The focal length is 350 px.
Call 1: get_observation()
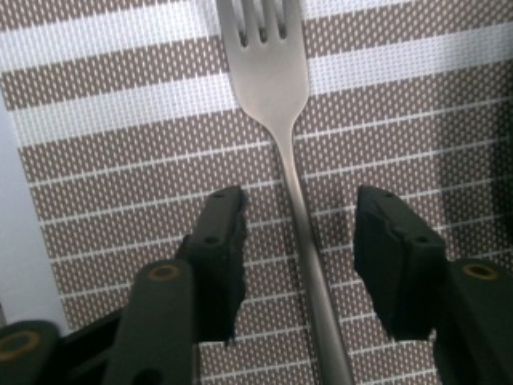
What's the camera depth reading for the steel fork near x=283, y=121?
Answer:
~10.7 centimeters.
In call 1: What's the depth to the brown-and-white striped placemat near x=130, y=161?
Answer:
~11.2 centimeters.
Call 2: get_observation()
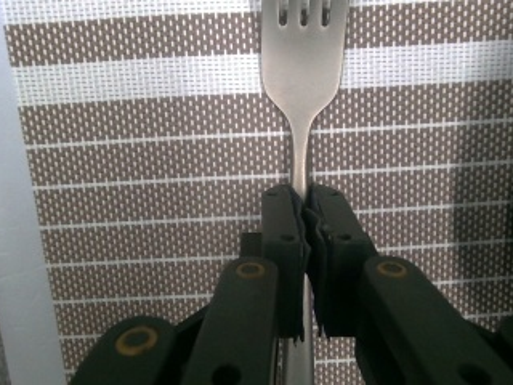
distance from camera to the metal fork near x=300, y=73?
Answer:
~9.9 centimeters.
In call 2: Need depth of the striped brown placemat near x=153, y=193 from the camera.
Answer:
~11.0 centimeters.
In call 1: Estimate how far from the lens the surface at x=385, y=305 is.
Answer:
~7.2 centimeters.
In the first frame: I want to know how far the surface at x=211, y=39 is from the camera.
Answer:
~10.5 centimeters.
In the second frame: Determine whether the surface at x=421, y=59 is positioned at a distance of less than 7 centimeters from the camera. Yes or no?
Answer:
No.
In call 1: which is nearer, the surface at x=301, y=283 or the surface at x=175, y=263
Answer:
The surface at x=175, y=263.
